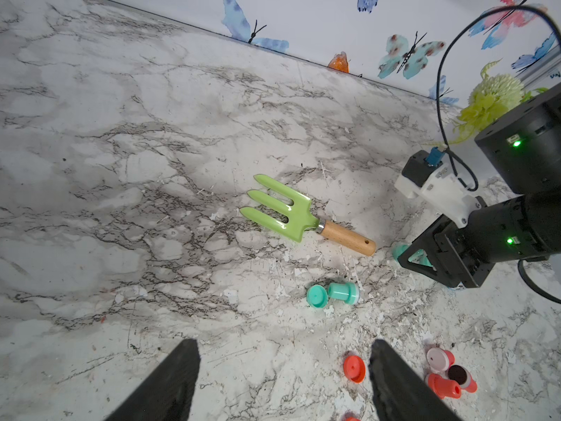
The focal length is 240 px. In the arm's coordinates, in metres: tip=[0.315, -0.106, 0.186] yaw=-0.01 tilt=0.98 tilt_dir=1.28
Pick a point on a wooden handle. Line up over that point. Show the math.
Wooden handle: at (339, 234)
Where the gripper would land: (215, 343)
Gap right in the picture ≈ 0.145 m
Gap up in the picture ≈ 0.122 m
Picture right, in the arm's axes = (cos(yaw), sin(yaw)) = (cos(-0.01), sin(-0.01)) = (1.000, -0.010)
Picture up, in the arm's axes = (-sin(yaw), cos(yaw)) = (0.010, 1.000)
Move = gap right · picture right + gap up · picture up = 0.145 · (1.000, -0.010) + 0.122 · (0.010, 1.000) = (0.146, 0.121) m
Target = tip + move = (0.315, -0.106) + (0.146, 0.121) = (0.461, 0.015) m
Length of the move = √(0.146² + 0.121²) = 0.190 m
Lined up to begin with (within 0.02 m)? 0.190 ≥ 0.02, so no
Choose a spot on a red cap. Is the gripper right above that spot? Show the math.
Red cap: at (353, 364)
Where the gripper would land: (215, 343)
Gap right in the picture ≈ 0.165 m
Gap up in the picture ≈ -0.022 m
Picture right, in the arm's axes = (cos(yaw), sin(yaw)) = (cos(-0.01), sin(-0.01)) = (1.000, -0.010)
Picture up, in the arm's axes = (-sin(yaw), cos(yaw)) = (0.010, 1.000)
Move = gap right · picture right + gap up · picture up = 0.165 · (1.000, -0.010) + (-0.022) · (0.010, 1.000) = (0.165, -0.024) m
Target = tip + move = (0.315, -0.106) + (0.165, -0.024) = (0.480, -0.130) m
Length of the move = √(0.165² + (-0.024)²) = 0.167 m
Lined up (within 0.02 m)? 0.167 ≥ 0.02, so no
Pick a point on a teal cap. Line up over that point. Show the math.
Teal cap: at (316, 295)
Where the gripper would land: (215, 343)
Gap right in the picture ≈ 0.117 m
Gap up in the picture ≈ 0.049 m
Picture right, in the arm's axes = (cos(yaw), sin(yaw)) = (cos(-0.01), sin(-0.01)) = (1.000, -0.010)
Picture up, in the arm's axes = (-sin(yaw), cos(yaw)) = (0.010, 1.000)
Move = gap right · picture right + gap up · picture up = 0.117 · (1.000, -0.010) + 0.049 · (0.010, 1.000) = (0.117, 0.048) m
Target = tip + move = (0.315, -0.106) + (0.117, 0.048) = (0.432, -0.058) m
Length of the move = √(0.117² + 0.048²) = 0.126 m
Lined up to begin with (within 0.02 m)? 0.126 ≥ 0.02, so no
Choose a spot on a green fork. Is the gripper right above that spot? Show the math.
Green fork: at (302, 221)
Where the gripper would land: (215, 343)
Gap right in the picture ≈ 0.099 m
Gap up in the picture ≈ 0.140 m
Picture right, in the arm's axes = (cos(yaw), sin(yaw)) = (cos(-0.01), sin(-0.01)) = (1.000, -0.010)
Picture up, in the arm's axes = (-sin(yaw), cos(yaw)) = (0.010, 1.000)
Move = gap right · picture right + gap up · picture up = 0.099 · (1.000, -0.010) + 0.140 · (0.010, 1.000) = (0.100, 0.139) m
Target = tip + move = (0.315, -0.106) + (0.100, 0.139) = (0.415, 0.033) m
Length of the move = √(0.100² + 0.139²) = 0.171 m
Lined up (within 0.02 m)? 0.171 ≥ 0.02, so no
